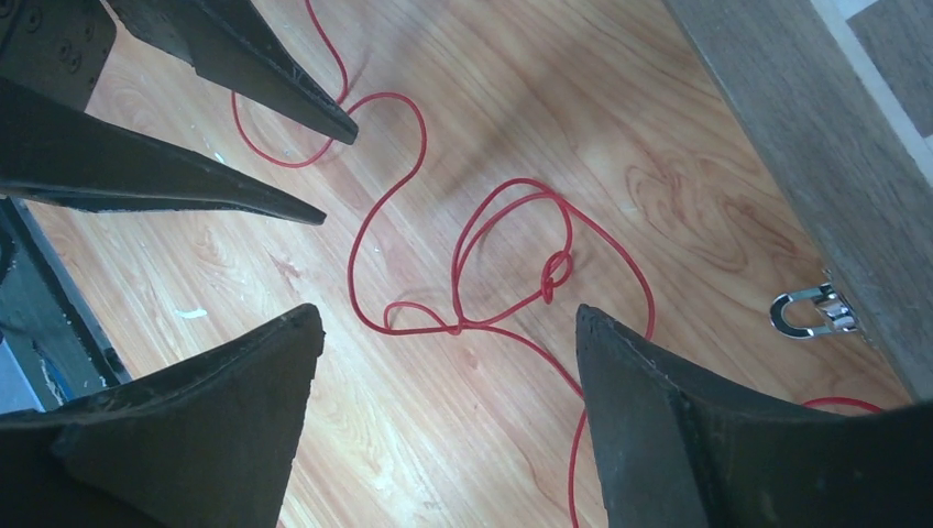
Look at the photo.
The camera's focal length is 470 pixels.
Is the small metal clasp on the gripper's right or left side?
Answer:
right
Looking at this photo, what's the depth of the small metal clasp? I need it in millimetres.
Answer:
125 mm
